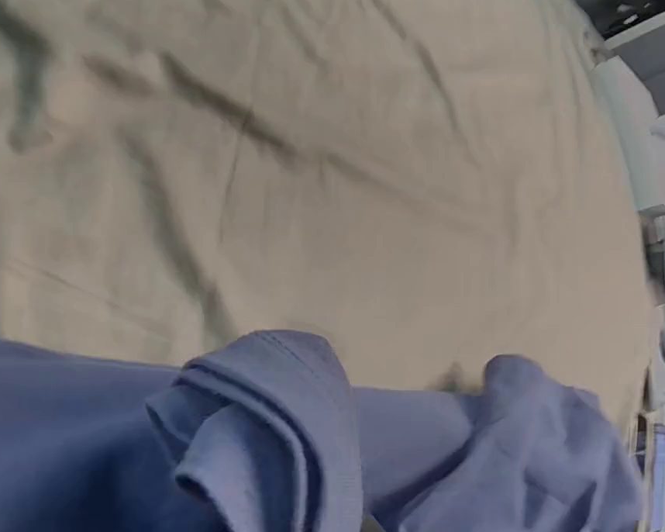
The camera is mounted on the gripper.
Operator: The point at (x=228, y=105) is less than 40cm from camera, true? Format: JSON
Robot: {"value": true}
Operator: I need to know which is nearer the camera, the point at (x=84, y=447) or the point at (x=179, y=250). Format: JSON
Robot: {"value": "point at (x=84, y=447)"}
Operator: Please compare the point at (x=459, y=253) and the point at (x=92, y=171) and say which is nearer to the camera. Format: JSON
Robot: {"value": "point at (x=92, y=171)"}
Operator: What's the 3D distance the point at (x=179, y=250) to the point at (x=84, y=447)? (Unit: cm) Round it. Format: JSON
Robot: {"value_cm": 8}
Operator: Now find how far the point at (x=92, y=171) is from the point at (x=628, y=50). (Unit: cm) Round it. Format: JSON
Robot: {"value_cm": 126}
